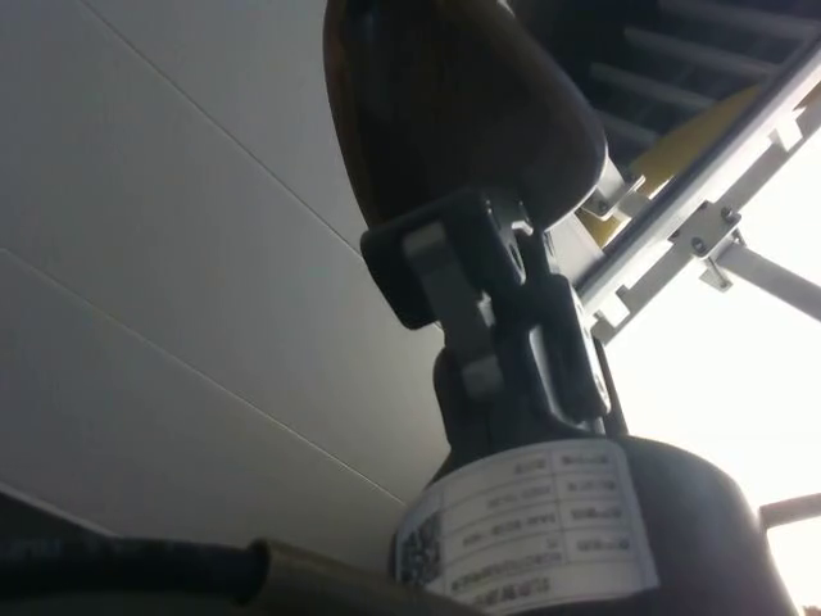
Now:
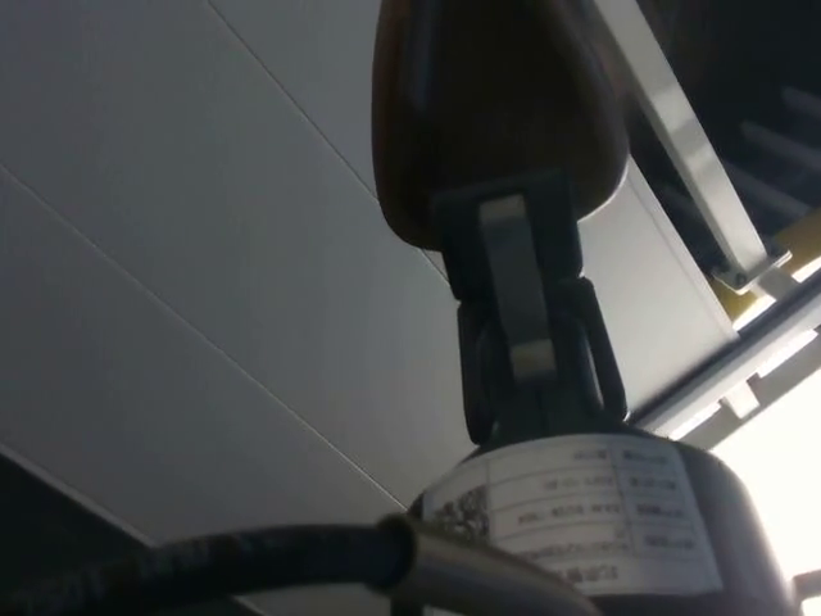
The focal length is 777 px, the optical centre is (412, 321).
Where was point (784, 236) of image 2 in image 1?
[639, 164]
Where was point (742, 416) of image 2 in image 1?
[616, 325]
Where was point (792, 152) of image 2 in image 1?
[638, 87]
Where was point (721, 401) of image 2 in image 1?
[596, 314]
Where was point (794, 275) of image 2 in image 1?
[649, 195]
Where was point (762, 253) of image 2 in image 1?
[619, 180]
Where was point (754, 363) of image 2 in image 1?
[621, 276]
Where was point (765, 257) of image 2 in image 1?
[622, 183]
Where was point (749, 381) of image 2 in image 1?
[618, 293]
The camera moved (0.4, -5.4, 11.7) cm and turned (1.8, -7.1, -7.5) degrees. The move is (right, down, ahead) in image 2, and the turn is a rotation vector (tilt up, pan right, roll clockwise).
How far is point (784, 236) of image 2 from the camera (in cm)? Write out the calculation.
In image 1: (639, 164)
Lens distortion: small
Corrected for the turn = (639, 164) rotated by (-1.8, 7.1, 7.5) degrees = (764, 221)
Disparity in x = 764 - 784 = -20 px
Pixels from centre = 764 - 412 = 352 px
Depth = (focal length * move right - pixels from centre * move ahead) / disparity = (777 * 0.4 - 352 * 11.7) / (-20) = (310.8 - 4118.4) / (-20) = -3807.6 / (-20) = 190.4 cm
